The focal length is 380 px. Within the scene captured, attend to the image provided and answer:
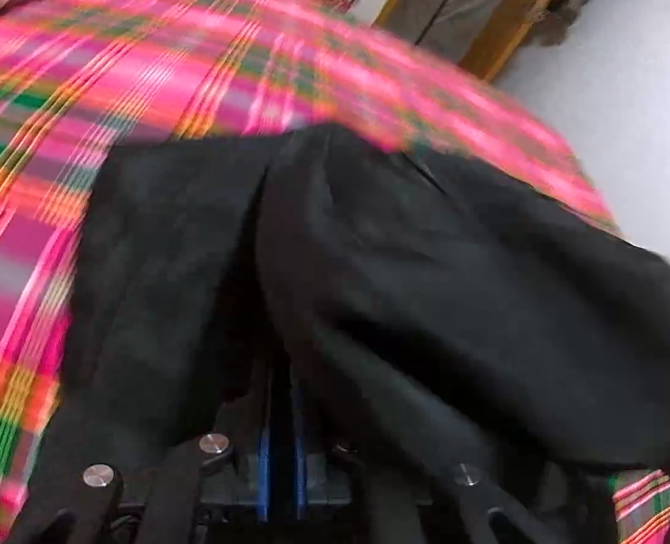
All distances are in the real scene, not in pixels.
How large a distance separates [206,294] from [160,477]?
105 millimetres

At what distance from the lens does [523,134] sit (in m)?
0.897

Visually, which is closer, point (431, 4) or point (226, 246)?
point (226, 246)

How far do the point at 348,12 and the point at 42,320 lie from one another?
270.7 centimetres

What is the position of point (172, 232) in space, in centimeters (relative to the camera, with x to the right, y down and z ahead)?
(-7.5, -1.8, 16.2)

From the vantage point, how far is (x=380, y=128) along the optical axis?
495 millimetres

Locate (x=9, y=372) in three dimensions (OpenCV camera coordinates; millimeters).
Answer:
(-172, 56, 139)

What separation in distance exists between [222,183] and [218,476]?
15.1 centimetres

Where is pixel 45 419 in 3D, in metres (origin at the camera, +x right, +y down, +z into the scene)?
(-0.145, 0.078, 0.139)

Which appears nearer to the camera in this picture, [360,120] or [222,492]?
[222,492]

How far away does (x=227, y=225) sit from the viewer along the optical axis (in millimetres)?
173

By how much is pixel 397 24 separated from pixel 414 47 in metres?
1.932

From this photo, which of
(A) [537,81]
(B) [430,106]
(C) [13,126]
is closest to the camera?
(C) [13,126]

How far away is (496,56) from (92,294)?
93.89 inches

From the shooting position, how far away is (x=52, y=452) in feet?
0.349

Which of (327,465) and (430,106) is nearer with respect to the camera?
(327,465)

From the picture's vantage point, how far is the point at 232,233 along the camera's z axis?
172 millimetres

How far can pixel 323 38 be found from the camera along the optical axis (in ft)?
2.150

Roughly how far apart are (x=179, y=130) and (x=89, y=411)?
26.2 centimetres

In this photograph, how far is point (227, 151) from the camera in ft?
0.654

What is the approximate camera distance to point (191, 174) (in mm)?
182

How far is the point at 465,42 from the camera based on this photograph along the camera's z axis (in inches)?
100.14

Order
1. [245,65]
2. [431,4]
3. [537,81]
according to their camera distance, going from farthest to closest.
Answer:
[431,4]
[537,81]
[245,65]
